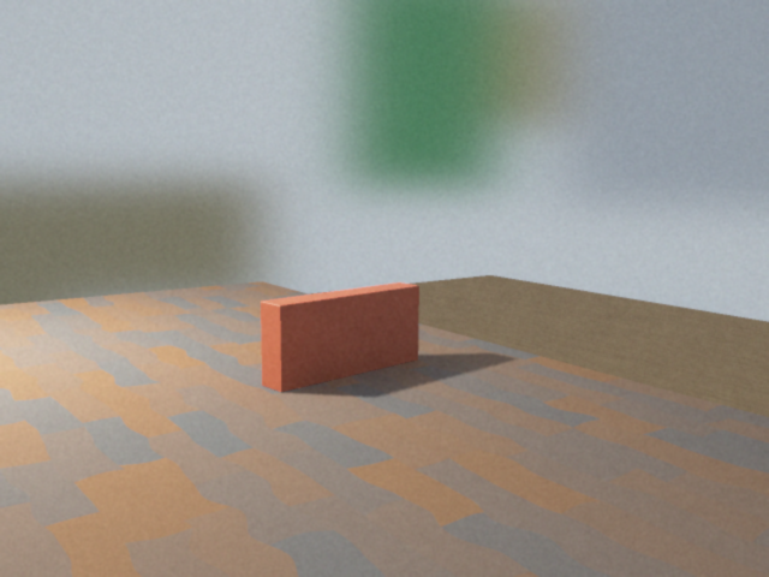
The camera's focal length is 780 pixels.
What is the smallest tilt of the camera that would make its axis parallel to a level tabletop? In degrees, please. 9
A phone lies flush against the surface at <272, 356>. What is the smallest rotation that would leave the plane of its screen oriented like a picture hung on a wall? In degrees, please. 0
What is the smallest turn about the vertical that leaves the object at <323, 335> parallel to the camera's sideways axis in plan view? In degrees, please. 43
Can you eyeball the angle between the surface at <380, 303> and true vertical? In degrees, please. 0
